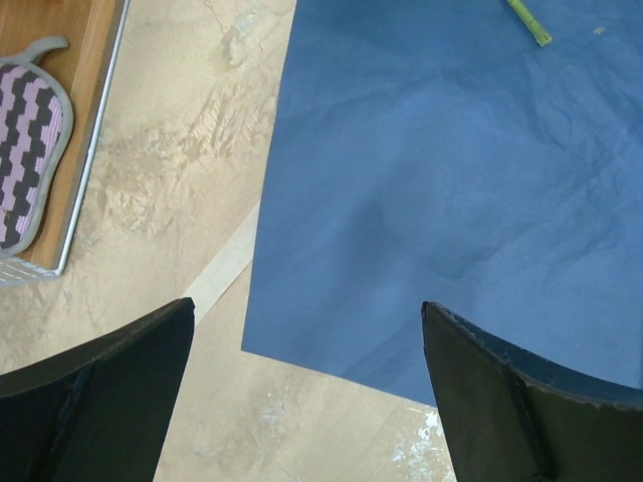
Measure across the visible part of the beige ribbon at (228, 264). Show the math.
Actual span ~ 2.5 cm
Edge pixels: (216, 254), (240, 274)
Span in pixels = sqrt((240 - 216)**2 + (274 - 254)**2) = 31 px
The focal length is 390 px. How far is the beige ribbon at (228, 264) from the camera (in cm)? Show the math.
Depth = focal length * actual span / span in pixels = 390 * 2.5 / 31 = 31.5 cm
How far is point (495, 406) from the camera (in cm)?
8.5
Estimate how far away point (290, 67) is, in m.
0.289
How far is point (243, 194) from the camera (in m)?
0.304
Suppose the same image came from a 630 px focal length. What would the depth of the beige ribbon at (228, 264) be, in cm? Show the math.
Depth = focal length * actual span / span in pixels = 630 * 2.5 / 31 = 50.8 cm
